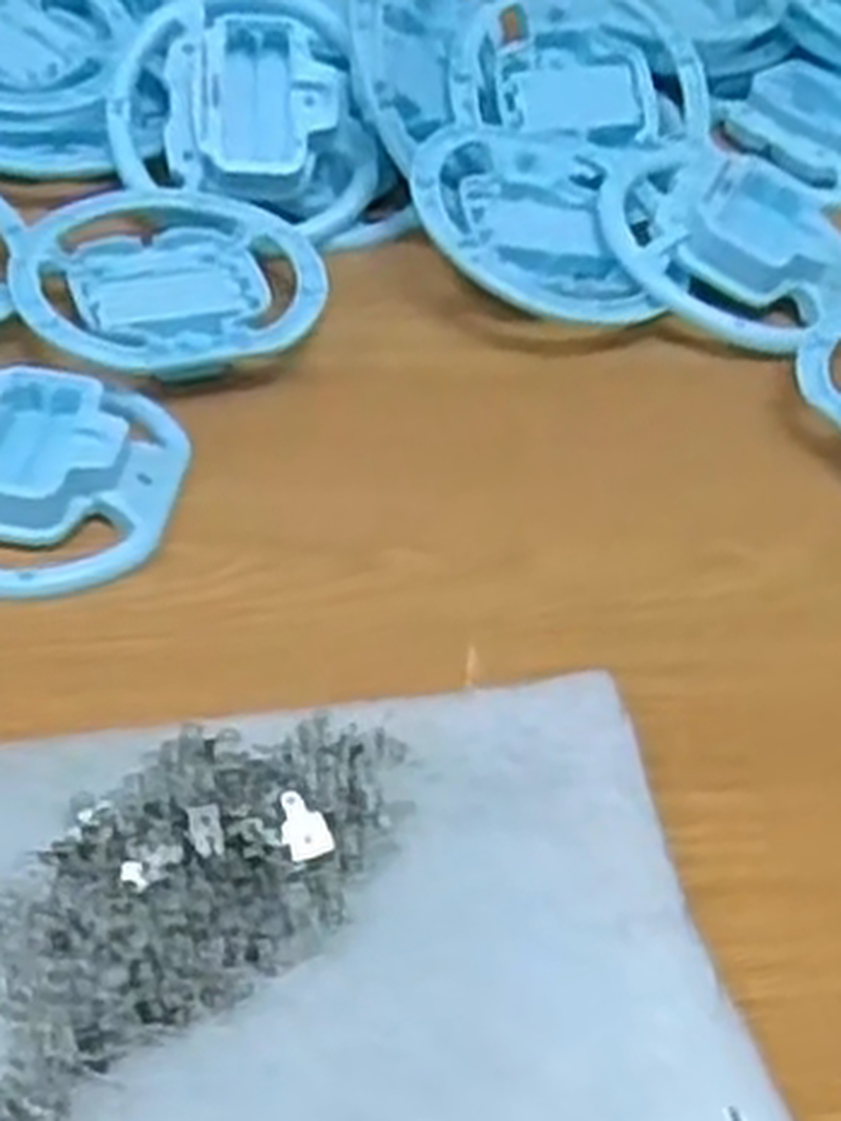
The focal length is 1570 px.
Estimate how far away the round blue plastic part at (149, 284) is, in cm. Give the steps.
Edge pixels: (7, 284), (329, 284)
Real span ≈ 11.1 cm
Span in pixels = 329 - 7 = 322 px
Distance = focal length · real span / span in pixels = 1570 · 11.1 / 322 = 54.1 cm
